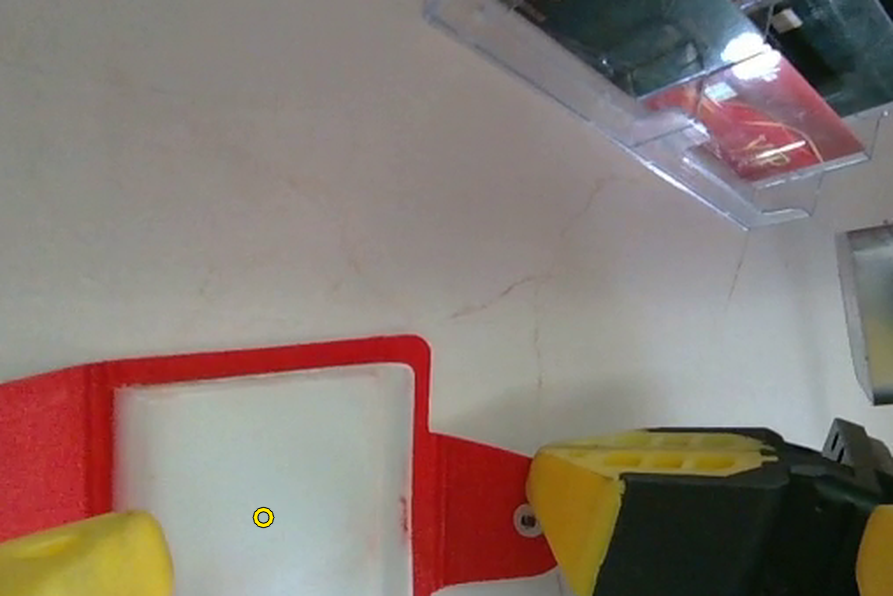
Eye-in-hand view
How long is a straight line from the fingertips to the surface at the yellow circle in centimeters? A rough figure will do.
10 cm.
